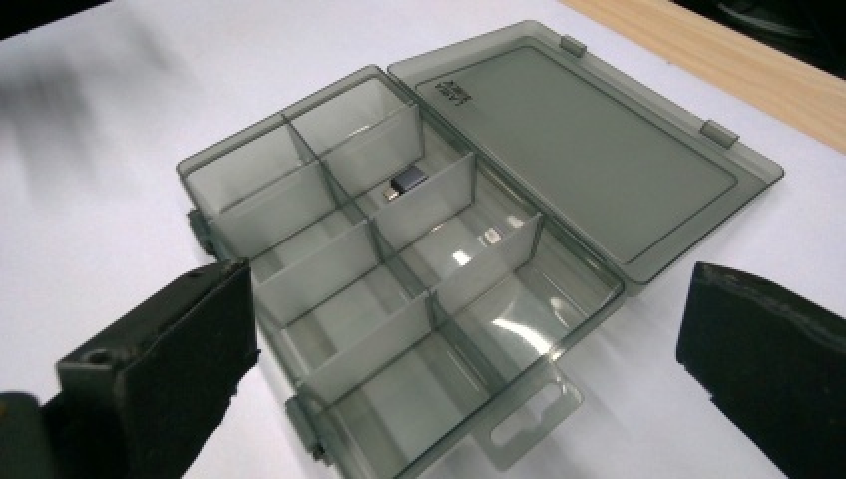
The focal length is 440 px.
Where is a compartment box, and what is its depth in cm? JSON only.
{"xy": [390, 276], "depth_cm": 23.2}
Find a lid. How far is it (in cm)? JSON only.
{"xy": [641, 174], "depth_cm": 24.8}
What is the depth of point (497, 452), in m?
0.151
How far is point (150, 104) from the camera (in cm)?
33.4
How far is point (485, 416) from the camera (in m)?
0.155
